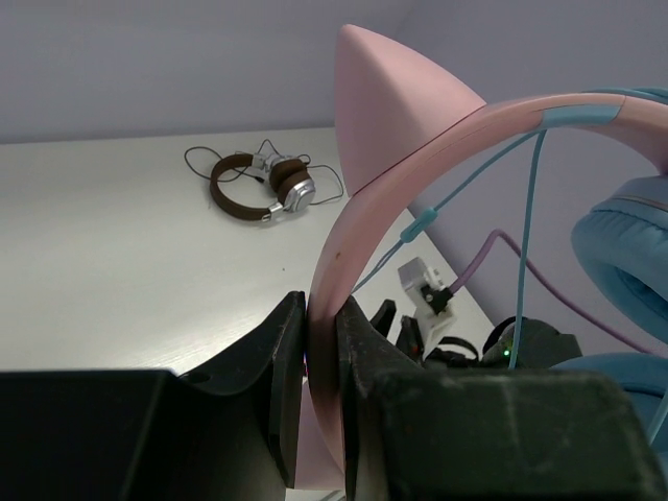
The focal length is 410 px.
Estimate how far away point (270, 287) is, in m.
0.691
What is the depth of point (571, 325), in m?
0.741
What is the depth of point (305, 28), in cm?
77.2
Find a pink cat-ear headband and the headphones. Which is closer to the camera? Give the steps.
Pink cat-ear headband: at (411, 122), depth ≈ 11.3 cm
Headphones: at (286, 172), depth ≈ 78.1 cm
Comparison: 11.3 < 78.1
Answer: pink cat-ear headband
